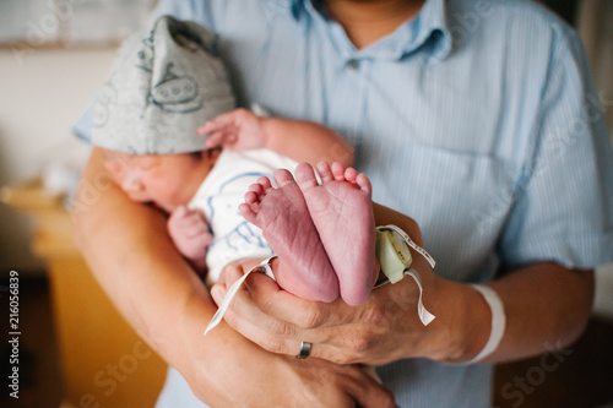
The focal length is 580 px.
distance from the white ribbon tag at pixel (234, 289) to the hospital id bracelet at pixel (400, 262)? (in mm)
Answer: 87 mm
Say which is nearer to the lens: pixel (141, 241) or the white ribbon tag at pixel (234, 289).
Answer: the white ribbon tag at pixel (234, 289)
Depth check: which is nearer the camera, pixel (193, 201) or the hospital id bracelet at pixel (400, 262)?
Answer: the hospital id bracelet at pixel (400, 262)
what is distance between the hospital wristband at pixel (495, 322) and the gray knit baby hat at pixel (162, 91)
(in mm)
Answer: 283 mm
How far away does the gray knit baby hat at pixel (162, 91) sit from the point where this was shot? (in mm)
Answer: 411 mm
